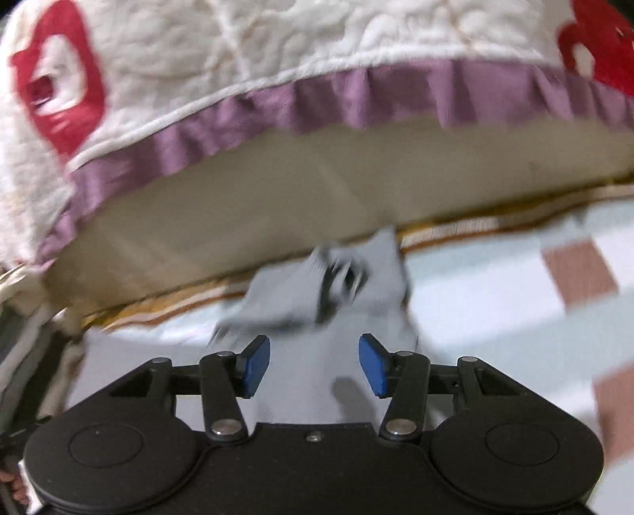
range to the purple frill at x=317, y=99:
19.6 centimetres.
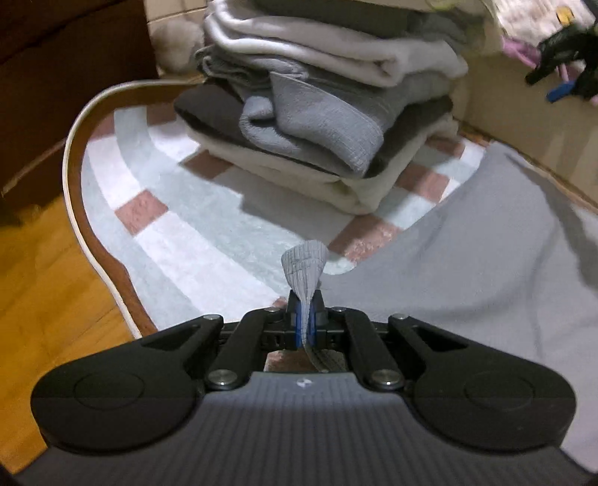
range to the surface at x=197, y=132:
30.5 centimetres.
